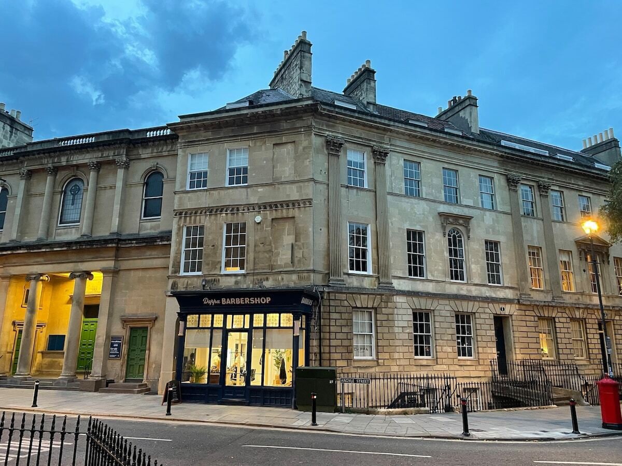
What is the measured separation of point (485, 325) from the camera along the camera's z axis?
22.5 meters

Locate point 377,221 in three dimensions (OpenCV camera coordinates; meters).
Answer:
(3.20, -0.54, 21.38)

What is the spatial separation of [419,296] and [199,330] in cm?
1026

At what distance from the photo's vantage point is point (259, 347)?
1748 centimetres

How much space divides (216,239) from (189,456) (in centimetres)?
1269

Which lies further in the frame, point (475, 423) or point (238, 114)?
point (238, 114)

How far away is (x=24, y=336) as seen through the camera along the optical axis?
2377cm

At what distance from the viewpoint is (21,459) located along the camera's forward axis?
8922 millimetres

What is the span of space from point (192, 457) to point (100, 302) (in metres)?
16.6

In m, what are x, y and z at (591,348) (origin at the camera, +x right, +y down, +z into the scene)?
(15.86, 6.55, 25.12)

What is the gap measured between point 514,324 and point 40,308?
2653 cm

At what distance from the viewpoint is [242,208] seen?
20.9 metres

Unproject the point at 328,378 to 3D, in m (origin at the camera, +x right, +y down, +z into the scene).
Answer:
(0.61, 5.12, 15.59)

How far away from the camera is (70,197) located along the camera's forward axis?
25.9 m

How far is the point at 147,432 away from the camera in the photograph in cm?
1161

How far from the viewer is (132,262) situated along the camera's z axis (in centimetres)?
2347

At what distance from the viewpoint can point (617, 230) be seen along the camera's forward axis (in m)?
22.0

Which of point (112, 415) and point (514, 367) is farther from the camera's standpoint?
point (514, 367)

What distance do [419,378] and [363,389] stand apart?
2399 mm

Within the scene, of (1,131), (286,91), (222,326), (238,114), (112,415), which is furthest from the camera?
(1,131)

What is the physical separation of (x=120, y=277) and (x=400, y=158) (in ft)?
52.5

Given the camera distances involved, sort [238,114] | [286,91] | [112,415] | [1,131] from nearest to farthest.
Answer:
[112,415], [238,114], [286,91], [1,131]

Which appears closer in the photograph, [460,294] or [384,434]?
[384,434]
